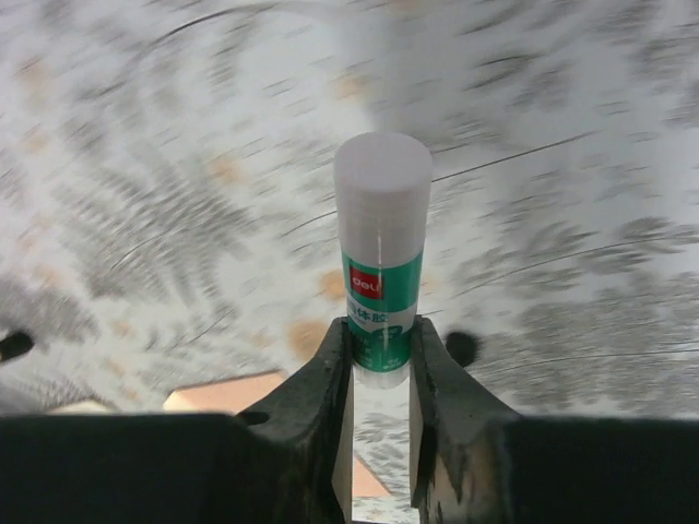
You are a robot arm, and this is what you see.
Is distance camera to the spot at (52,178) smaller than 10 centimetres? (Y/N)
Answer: N
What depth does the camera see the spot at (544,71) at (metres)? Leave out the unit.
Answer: 0.158
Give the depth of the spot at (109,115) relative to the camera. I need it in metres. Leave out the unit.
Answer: 0.230
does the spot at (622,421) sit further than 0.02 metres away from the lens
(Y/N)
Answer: Y
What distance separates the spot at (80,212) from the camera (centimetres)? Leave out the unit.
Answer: 28.0
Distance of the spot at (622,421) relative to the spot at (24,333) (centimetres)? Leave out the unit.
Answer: 45.9
